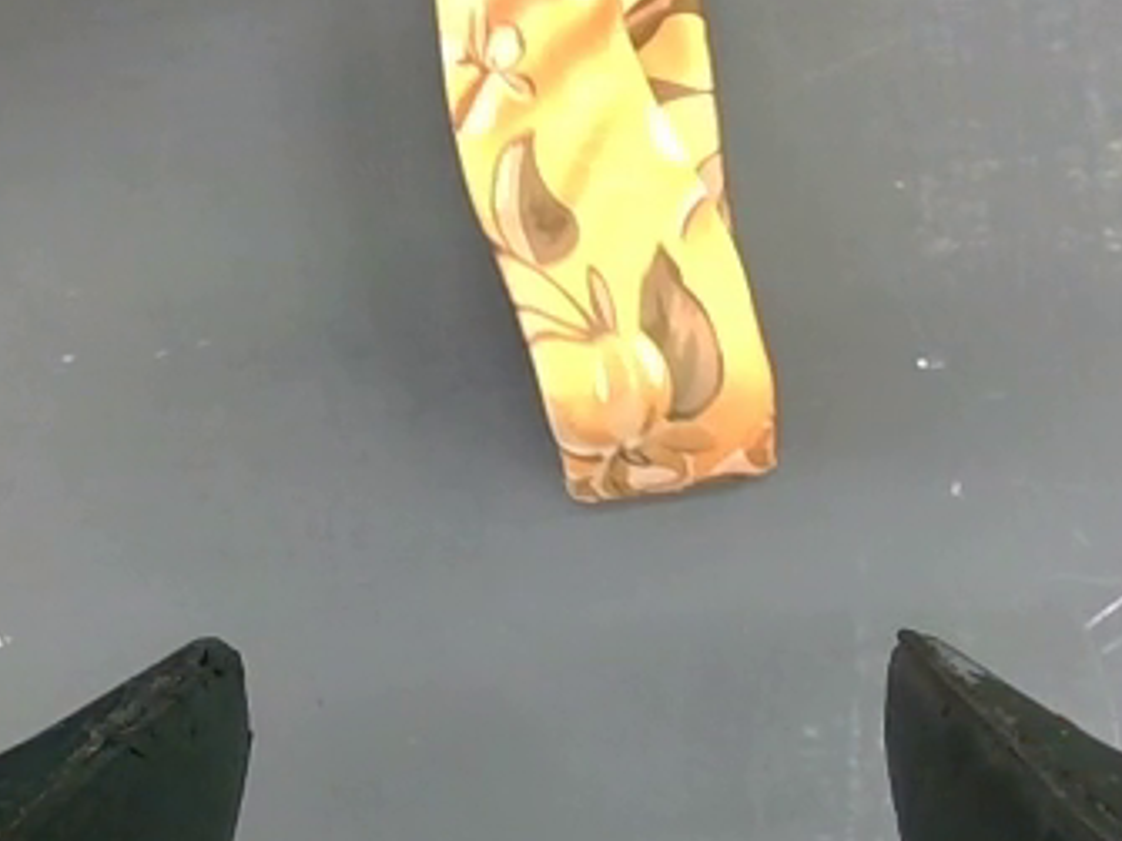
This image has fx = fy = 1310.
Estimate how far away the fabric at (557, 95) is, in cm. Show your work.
True size ≈ 4.2 cm
Edge pixels: (449, 114), (710, 70)
Apparent size = sqrt((710 - 449)^2 + (114 - 70)^2) = 265 px
Distance from the camera = focal length * true size / apparent size = 1310 * 4.2 / 265 = 20.8 cm
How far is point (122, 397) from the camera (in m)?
0.242
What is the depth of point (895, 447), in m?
0.216
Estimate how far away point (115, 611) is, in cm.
25.3
